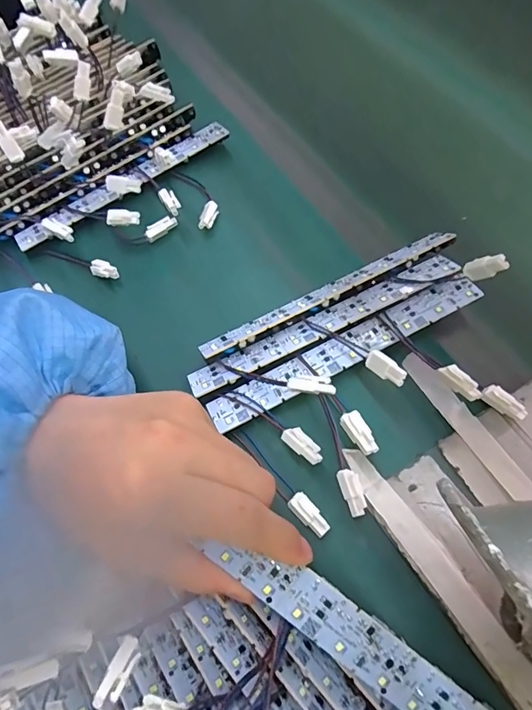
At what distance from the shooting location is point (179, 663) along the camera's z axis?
22.8cm

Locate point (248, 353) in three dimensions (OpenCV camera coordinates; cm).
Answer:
(-1.1, -0.1, 30.2)

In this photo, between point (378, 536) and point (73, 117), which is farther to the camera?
point (73, 117)

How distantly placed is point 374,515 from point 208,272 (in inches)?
8.26

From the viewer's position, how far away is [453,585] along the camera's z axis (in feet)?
0.788

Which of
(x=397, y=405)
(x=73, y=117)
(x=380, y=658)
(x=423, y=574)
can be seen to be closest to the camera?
(x=380, y=658)

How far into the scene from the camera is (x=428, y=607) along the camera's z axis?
0.788ft

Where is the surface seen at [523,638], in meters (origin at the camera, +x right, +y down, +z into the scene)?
(0.123, 0.135, 0.221)

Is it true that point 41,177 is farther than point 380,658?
Yes

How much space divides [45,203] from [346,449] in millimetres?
304

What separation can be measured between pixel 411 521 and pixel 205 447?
0.431ft

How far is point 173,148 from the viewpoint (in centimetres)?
38.8

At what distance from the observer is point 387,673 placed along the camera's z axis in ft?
0.671

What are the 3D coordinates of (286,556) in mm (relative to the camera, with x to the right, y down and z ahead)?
(9, 85, 196)

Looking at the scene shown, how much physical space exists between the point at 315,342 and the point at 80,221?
0.704ft

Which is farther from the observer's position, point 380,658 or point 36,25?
point 36,25

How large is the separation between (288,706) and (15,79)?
43.3 cm

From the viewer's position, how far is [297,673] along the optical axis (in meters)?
0.223

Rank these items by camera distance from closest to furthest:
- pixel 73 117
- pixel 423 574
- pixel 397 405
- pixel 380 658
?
1. pixel 380 658
2. pixel 423 574
3. pixel 397 405
4. pixel 73 117

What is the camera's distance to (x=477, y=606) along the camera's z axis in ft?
0.772

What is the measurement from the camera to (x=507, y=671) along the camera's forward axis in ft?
0.732

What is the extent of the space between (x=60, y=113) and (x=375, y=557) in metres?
0.386

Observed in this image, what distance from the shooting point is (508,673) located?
0.223 m
